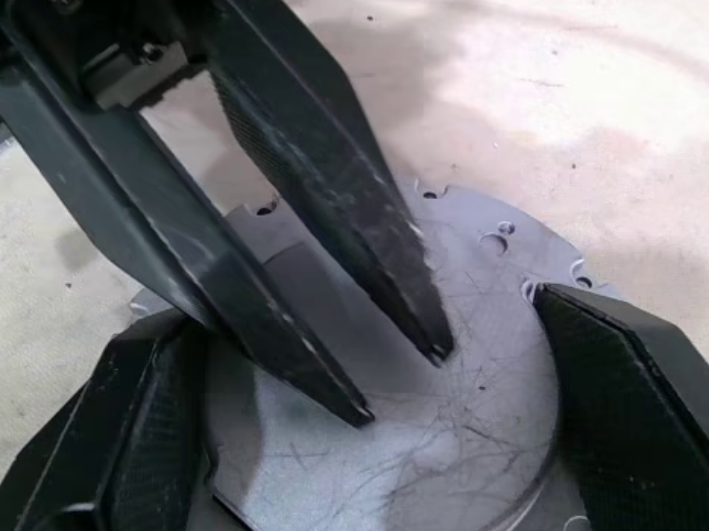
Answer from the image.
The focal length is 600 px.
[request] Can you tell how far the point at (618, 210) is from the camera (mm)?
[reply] ~161mm
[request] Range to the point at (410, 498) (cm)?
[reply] ~8.3cm
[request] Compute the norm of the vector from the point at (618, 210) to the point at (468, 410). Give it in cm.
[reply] ~9.4cm
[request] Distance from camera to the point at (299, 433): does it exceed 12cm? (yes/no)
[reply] no
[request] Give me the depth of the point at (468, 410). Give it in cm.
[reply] ~9.1cm
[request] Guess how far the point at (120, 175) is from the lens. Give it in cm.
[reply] ~7.6cm
